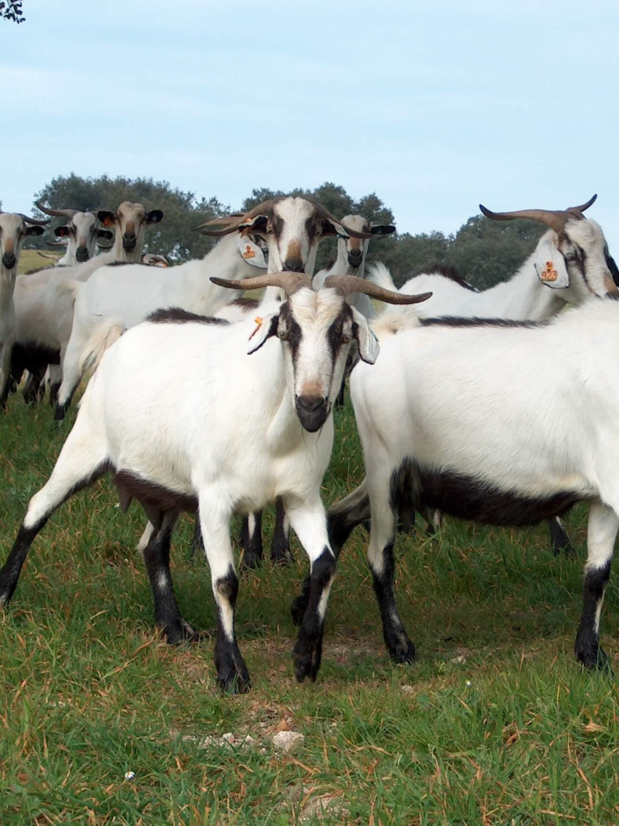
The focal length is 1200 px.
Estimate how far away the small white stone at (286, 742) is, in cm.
523.0
